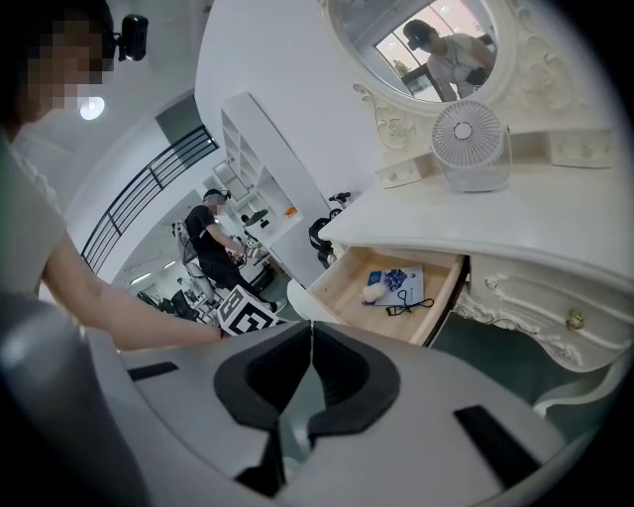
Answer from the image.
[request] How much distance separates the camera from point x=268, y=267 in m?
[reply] 2.78 m
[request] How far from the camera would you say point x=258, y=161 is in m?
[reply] 1.14 m
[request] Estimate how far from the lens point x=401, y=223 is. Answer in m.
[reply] 0.31 m
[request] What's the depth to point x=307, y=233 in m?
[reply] 1.22 m
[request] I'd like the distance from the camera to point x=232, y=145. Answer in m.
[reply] 1.33 m
